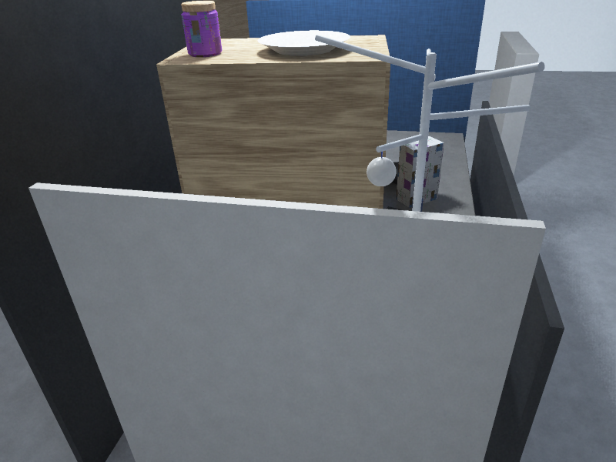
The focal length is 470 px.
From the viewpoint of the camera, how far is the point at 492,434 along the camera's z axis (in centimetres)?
102.4

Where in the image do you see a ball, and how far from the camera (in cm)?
(381,172), 66.2 cm

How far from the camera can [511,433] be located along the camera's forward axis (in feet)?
2.829

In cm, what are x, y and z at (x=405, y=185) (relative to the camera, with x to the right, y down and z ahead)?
(26.0, -12.0, 124.5)

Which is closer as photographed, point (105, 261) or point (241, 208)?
point (241, 208)

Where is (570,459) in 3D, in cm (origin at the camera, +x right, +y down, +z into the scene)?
(74.0, 64.2, 131.1)

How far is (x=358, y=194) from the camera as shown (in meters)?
1.036

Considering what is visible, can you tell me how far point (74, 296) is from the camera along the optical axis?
2.978 ft

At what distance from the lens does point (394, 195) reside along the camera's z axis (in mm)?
1321

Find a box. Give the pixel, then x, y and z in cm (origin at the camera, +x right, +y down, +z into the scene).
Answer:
(410, 171), at (26.5, -15.5, 121.0)

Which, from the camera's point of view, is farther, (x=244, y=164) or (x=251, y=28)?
(x=251, y=28)

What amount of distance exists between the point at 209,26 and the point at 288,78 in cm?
20.1

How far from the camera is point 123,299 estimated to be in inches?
34.64

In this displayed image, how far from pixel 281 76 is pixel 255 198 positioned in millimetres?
282

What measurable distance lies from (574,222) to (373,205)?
5.932 feet

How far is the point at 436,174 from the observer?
1248mm

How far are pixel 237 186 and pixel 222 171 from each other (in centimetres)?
4.8

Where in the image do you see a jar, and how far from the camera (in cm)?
[201,28], 94.5 cm

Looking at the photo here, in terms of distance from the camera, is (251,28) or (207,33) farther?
(251,28)

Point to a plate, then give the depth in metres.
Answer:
[301,41], 1.055 metres

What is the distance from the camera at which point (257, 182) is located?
1047mm
